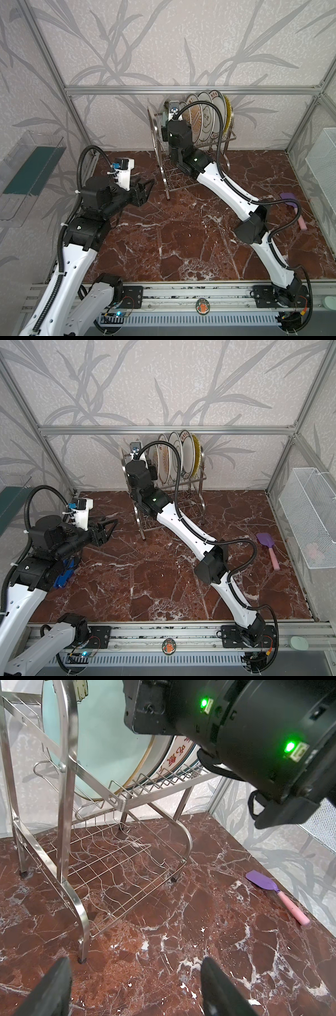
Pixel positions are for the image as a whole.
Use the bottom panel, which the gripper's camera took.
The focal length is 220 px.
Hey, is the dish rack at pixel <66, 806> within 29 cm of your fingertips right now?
yes

